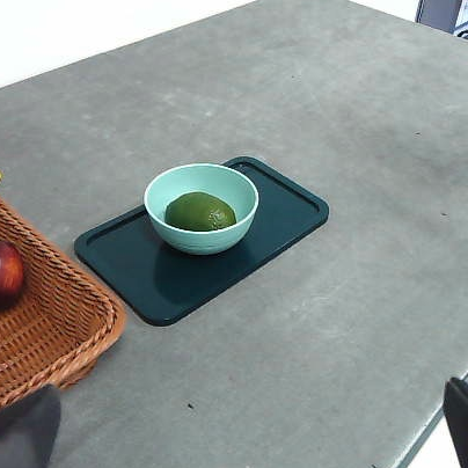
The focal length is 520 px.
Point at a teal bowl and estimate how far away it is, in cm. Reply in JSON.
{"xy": [218, 181], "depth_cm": 60.1}
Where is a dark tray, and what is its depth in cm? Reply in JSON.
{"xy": [165, 283], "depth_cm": 54.3}
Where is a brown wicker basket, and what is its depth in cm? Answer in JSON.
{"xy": [33, 344], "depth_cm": 47.5}
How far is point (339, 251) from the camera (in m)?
0.59
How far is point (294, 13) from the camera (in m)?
1.09
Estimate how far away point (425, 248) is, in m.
0.60
